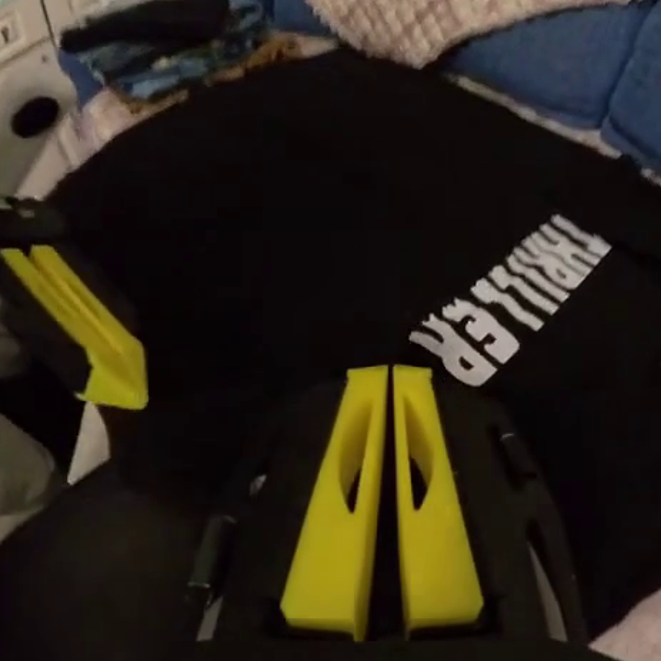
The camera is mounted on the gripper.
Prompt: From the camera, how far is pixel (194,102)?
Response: Approximately 0.775 meters.

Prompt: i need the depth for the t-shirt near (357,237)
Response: 0.443 meters.

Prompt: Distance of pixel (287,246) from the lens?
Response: Approximately 0.449 meters.

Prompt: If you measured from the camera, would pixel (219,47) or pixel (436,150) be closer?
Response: It's pixel (436,150).

